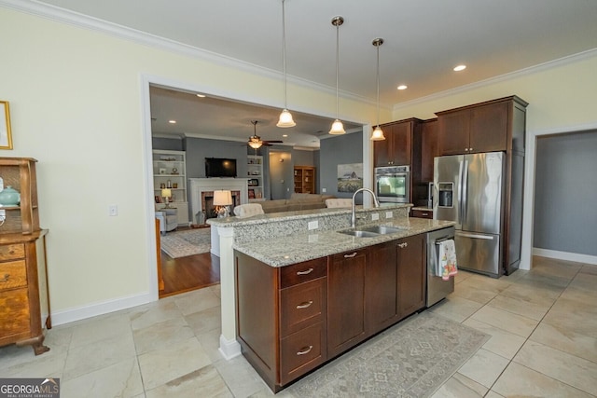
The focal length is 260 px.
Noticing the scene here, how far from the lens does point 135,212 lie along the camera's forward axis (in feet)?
9.89

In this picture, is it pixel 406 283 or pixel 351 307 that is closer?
pixel 351 307

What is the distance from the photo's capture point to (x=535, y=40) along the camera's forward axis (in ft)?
10.4

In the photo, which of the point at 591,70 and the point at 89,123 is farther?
the point at 591,70

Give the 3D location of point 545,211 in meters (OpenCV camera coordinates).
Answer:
(4.53, 0.22, 4.85)

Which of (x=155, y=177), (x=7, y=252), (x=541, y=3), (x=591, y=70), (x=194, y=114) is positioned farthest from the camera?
(x=155, y=177)

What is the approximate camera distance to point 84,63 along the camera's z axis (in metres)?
2.69

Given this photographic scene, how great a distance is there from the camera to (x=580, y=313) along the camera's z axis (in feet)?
9.04

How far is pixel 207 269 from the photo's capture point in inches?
167

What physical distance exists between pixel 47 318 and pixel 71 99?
83.9 inches

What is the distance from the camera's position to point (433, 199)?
442cm

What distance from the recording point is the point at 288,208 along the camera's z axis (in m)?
5.93

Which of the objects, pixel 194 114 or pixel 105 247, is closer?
pixel 105 247

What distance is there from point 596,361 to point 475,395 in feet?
3.90

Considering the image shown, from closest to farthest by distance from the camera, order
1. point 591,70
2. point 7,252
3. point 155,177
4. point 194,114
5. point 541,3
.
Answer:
point 7,252, point 541,3, point 591,70, point 194,114, point 155,177

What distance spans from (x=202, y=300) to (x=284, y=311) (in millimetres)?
1873

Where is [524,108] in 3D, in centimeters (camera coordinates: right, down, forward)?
(344, -137, 401)

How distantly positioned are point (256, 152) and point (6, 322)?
8.89 m

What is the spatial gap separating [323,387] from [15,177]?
315cm

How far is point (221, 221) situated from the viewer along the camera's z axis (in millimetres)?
2125

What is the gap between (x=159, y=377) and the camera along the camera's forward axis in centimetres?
189

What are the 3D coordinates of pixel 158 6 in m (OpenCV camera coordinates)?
(-1.32, -1.81, 2.49)

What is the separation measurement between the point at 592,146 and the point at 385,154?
3.24 m
